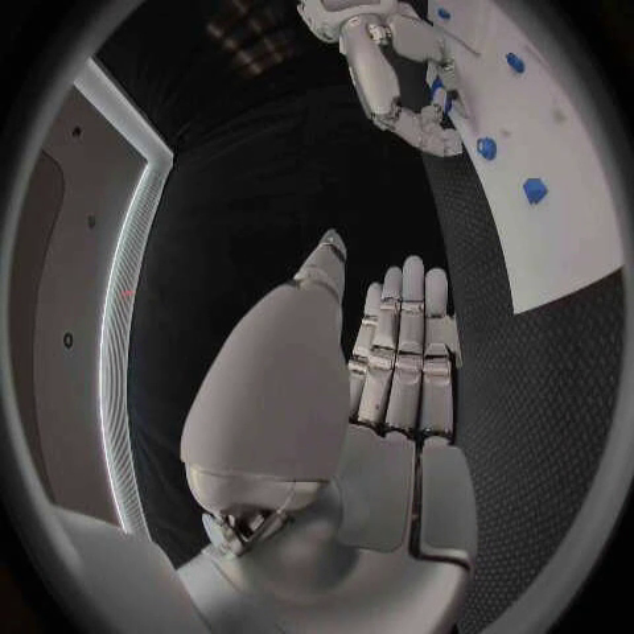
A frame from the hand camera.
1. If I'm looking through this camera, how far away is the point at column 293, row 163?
around 806 millimeters
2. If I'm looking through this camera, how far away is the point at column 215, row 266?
around 817 millimeters
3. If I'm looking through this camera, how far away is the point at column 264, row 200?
around 811 millimeters
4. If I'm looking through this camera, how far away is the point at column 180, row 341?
around 798 millimeters
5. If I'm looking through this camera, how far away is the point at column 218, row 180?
around 906 millimeters
